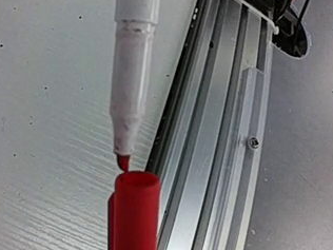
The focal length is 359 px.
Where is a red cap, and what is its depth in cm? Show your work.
Position in the image: (134, 223)
Endpoints: (108, 244), (157, 247)
Apparent size = √((157 - 108)² + (247 - 244)²) = 49 px
Real size ≈ 1.2 cm
Depth = focal length × real size / apparent size = 359 × 1.2 / 49 = 8.8 cm
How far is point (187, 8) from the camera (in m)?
0.37
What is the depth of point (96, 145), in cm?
26.2
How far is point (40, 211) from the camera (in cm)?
22.4
